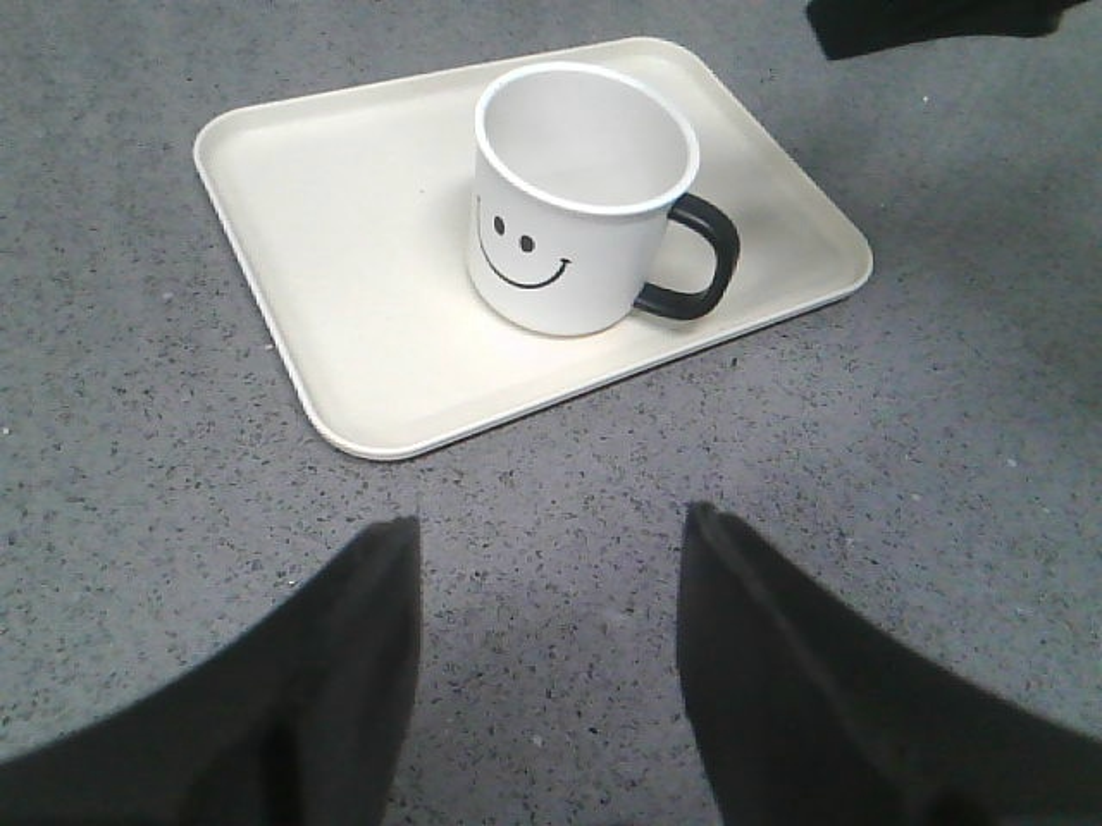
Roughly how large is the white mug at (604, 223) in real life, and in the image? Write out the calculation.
Actual size ~ 11.4 cm
Endpoints: (598, 330), (613, 70)
Size in pixels = sqrt((613 - 598)**2 + (330 - 70)**2) = 260 px
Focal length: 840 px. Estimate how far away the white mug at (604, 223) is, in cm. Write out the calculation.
Depth = focal length * actual size / size in pixels = 840 * 11.4 / 260 = 36.8 cm
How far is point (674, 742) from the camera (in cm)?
30.0
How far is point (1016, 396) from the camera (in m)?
0.424
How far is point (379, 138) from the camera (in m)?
0.455
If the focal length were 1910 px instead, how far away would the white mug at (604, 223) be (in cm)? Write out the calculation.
Depth = focal length * actual size / size in pixels = 1910 * 11.4 / 260 = 83.7 cm
